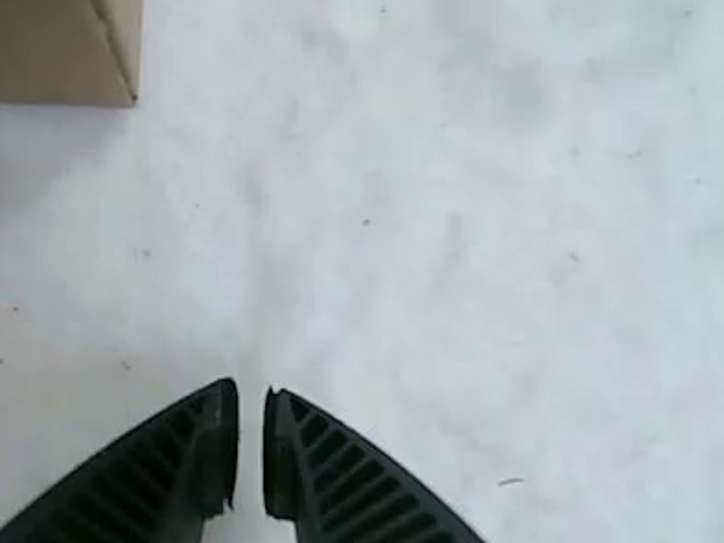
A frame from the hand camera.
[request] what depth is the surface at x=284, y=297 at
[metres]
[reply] 0.152 m.
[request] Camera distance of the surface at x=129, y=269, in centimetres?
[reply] 14.8 cm.
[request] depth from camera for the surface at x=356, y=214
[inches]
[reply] 6.1 in.
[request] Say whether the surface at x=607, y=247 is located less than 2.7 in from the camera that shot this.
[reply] No.
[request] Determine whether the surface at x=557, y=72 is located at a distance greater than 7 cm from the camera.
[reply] Yes.
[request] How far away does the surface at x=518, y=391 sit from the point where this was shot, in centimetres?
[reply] 15.6 cm.
